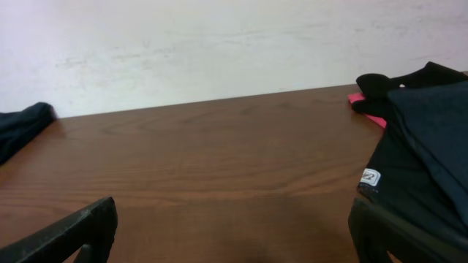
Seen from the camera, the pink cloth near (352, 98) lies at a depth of 503 mm.
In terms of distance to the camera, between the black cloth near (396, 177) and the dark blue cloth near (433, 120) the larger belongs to the dark blue cloth.
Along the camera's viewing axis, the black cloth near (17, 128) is 545 mm out.
